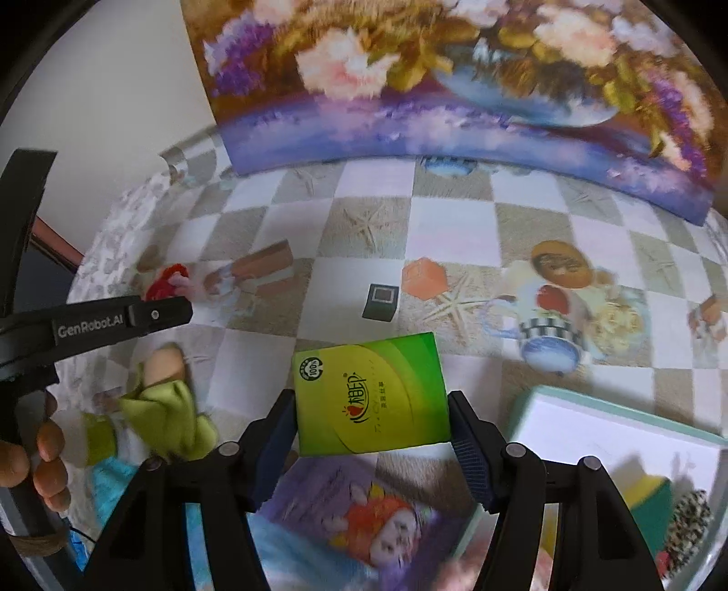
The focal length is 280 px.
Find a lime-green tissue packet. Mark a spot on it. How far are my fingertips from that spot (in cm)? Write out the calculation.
Where the fingertips would meet: pixel (371, 397), depth ≈ 12.9 cm
Lime-green tissue packet: pixel (370, 397), depth ≈ 10.5 cm
Ahead = object depth − fingertip depth = 10.5 − 12.9 = -2.4 cm
Right of the fingertips ≈ -0.1 cm
Down from the fingertips ≈ -0.7 cm
Distance = √(ahead² + right² + down²) = √((-2.4)² + (-0.1)² + (-0.7)²) = 2.5 cm
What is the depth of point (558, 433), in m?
0.125
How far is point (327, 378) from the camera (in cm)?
11.0
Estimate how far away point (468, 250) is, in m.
0.180
